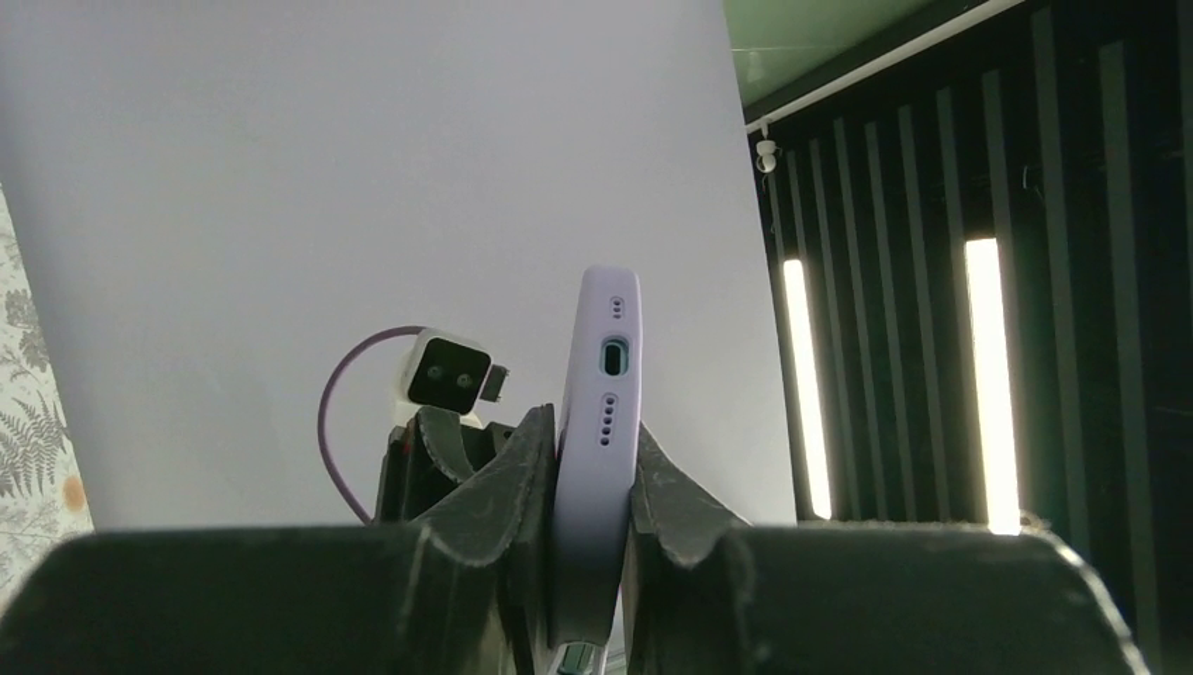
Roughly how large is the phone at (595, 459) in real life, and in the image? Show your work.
Real span ≈ 7.6 cm
Endpoints: (580, 640), (613, 267)
Span in the image = sqrt((613 - 580)^2 + (640 - 267)^2) = 374 px
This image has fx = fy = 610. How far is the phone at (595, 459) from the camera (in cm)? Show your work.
Depth = focal length * real span / span in the image = 610 * 7.6 / 374 = 12.4 cm
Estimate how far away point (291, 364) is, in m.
0.77
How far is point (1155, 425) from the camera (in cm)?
149.7
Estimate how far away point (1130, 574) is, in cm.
162.8
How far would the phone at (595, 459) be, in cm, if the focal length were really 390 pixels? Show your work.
Depth = focal length * real span / span in the image = 390 * 7.6 / 374 = 7.9 cm
